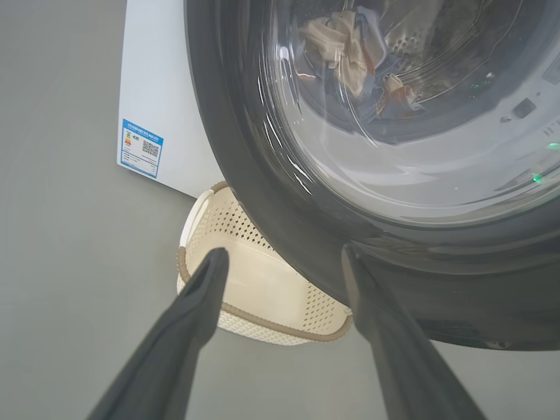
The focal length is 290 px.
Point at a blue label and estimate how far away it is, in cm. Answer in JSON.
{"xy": [142, 147], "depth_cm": 47.8}
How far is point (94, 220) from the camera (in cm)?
45.7
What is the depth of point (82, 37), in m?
0.647
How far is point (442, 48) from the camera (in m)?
0.371
